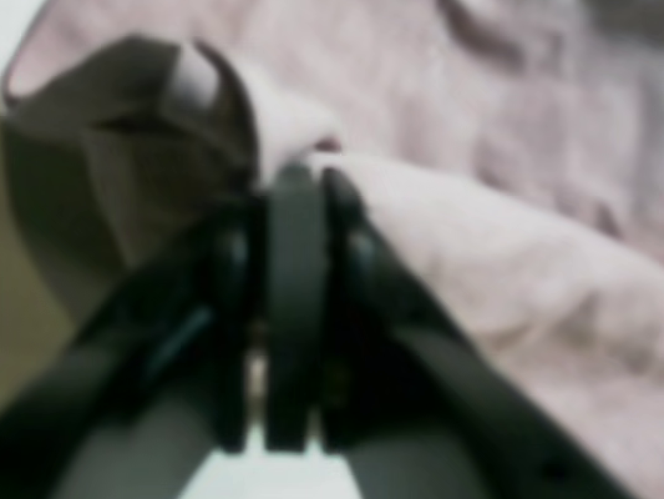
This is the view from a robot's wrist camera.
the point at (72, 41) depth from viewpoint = 7.7 inches
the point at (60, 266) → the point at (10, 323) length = 0.8 inches
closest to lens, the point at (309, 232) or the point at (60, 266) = the point at (309, 232)
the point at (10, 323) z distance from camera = 7.2 inches
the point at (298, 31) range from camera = 8.3 inches
